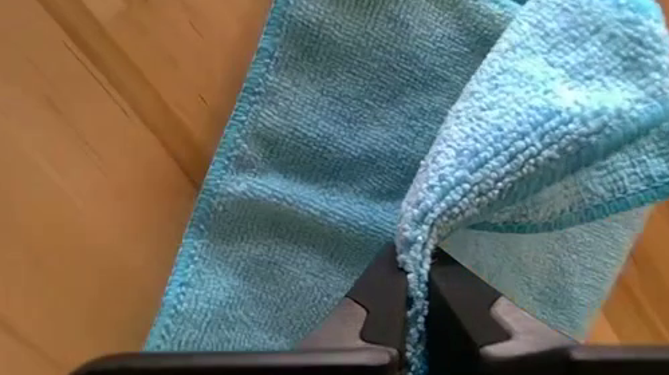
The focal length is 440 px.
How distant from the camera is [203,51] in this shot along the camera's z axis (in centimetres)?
14.5

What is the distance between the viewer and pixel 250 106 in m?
0.14

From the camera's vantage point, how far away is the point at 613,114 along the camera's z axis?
0.10 meters

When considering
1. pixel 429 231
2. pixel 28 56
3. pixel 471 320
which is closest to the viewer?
pixel 471 320

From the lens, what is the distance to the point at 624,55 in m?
0.10

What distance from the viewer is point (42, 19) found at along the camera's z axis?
13.9 cm

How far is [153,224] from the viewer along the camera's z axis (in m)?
0.15

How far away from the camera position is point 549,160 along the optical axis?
9.6 cm

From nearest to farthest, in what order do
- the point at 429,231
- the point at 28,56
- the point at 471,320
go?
1. the point at 471,320
2. the point at 429,231
3. the point at 28,56

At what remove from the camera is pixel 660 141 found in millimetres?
120

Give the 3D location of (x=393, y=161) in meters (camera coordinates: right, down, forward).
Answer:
(0.021, -0.009, 0.150)

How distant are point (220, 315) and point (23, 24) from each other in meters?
0.11

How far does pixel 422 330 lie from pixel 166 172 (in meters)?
0.10

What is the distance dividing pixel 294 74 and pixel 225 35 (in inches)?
1.02

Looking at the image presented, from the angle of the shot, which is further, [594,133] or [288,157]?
[288,157]

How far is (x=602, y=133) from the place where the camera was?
0.10 meters

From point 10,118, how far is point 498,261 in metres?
0.17

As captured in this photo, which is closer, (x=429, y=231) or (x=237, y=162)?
(x=429, y=231)

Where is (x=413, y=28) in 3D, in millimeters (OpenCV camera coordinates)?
(27, -53, 143)

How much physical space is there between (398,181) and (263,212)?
48 millimetres

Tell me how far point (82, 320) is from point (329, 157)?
104mm

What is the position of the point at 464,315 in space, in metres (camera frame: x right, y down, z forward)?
(0.020, 0.020, 0.067)

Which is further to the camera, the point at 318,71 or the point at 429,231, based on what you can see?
the point at 318,71
